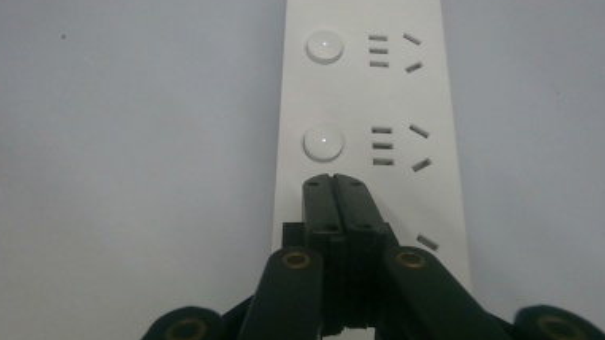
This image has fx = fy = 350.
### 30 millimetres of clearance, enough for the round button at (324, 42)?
yes

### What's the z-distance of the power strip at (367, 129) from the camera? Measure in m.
The camera is 0.137 metres from the power strip at (367, 129).

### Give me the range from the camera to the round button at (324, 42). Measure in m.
The camera is 0.148 metres from the round button at (324, 42).

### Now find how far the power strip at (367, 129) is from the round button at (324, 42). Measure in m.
It comes to 0.043 metres.

